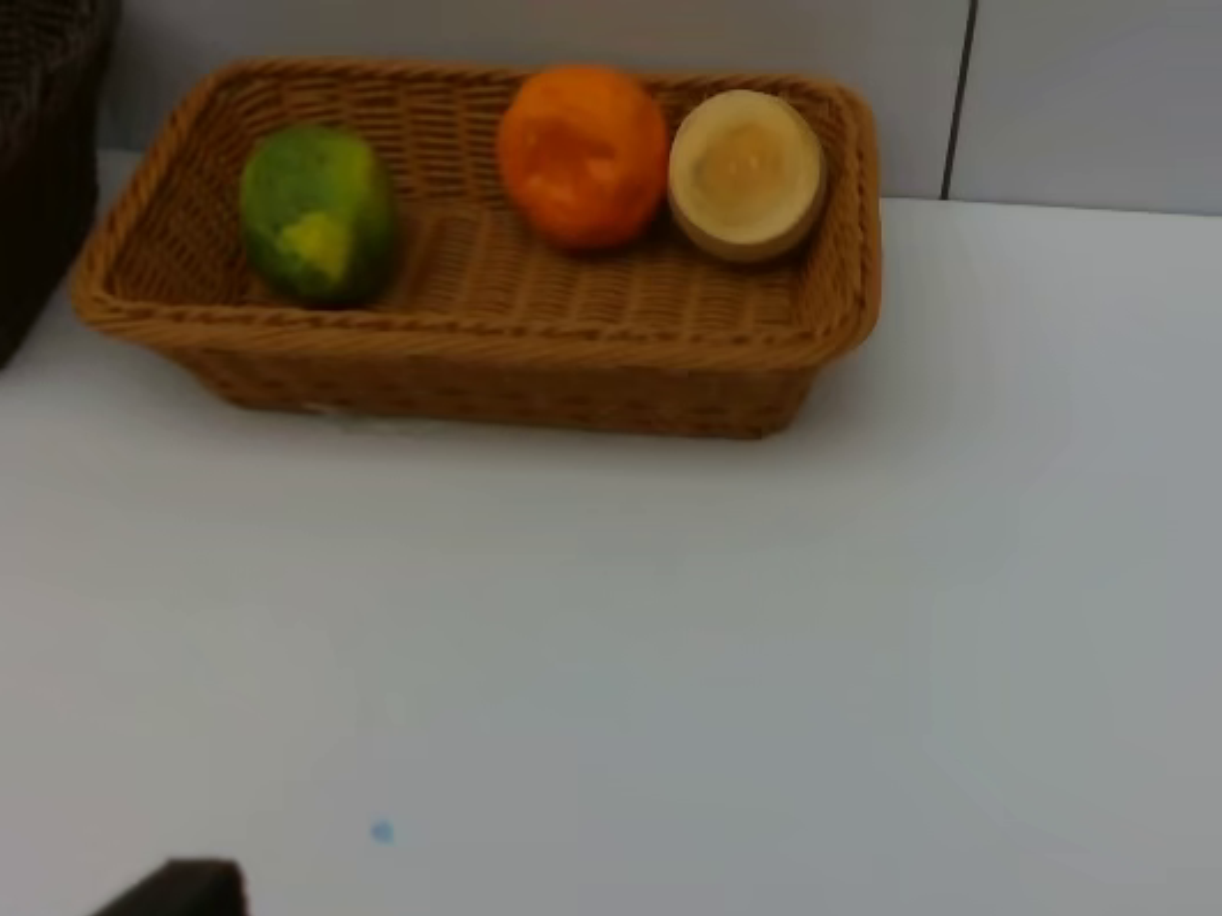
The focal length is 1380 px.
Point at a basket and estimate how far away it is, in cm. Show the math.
Pixel: (484, 357)
Endpoints: (92, 232), (883, 261)
Span in pixels = √((883 - 92)² + (261 - 232)²) = 792 px
Physical span ≈ 29.4 cm
Depth = focal length · physical span / span in pixels = 1380 · 29.4 / 792 = 51.2 cm
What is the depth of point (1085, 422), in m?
0.547
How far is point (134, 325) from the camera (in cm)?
49.0
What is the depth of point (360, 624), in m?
0.479
